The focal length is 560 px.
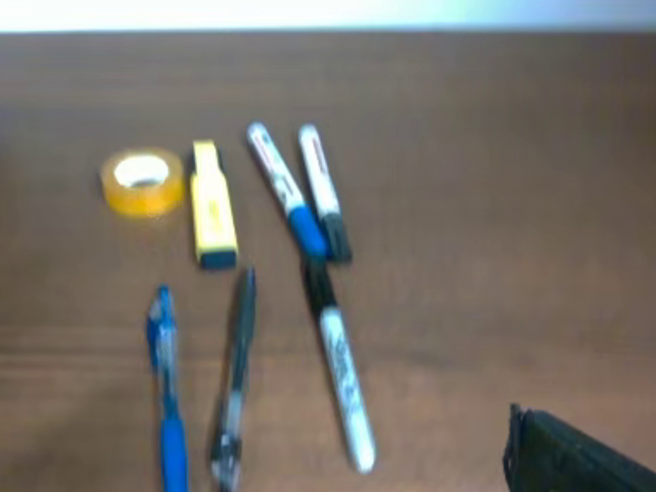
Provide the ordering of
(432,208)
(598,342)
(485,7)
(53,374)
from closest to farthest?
(53,374)
(598,342)
(432,208)
(485,7)

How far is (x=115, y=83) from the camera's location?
0.49 meters

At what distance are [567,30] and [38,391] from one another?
0.65 m

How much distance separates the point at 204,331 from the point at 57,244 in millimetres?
122

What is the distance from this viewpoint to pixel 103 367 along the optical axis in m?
0.29

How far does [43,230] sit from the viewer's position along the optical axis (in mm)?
351

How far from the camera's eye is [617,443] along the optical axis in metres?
0.30

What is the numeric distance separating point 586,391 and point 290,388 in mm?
160

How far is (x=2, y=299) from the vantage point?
1.013ft

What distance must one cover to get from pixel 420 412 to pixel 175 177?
21.8cm

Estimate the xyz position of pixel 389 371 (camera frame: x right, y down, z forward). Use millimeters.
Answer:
(32, 68, 315)

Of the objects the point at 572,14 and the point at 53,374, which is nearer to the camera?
the point at 53,374

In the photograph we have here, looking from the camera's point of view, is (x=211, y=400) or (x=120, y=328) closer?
(x=211, y=400)

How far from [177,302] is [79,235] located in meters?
0.09

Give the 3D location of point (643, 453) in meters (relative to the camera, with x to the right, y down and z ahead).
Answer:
(0.154, 0.102, 0.303)

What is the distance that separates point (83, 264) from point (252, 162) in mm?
155

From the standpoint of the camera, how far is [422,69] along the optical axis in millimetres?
560

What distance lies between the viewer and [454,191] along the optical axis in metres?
0.43

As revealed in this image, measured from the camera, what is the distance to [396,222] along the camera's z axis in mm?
400

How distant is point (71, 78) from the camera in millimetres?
484

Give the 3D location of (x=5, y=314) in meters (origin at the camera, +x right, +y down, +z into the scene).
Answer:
(-0.188, 0.041, 0.302)

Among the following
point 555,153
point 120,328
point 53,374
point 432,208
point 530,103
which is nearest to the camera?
point 53,374
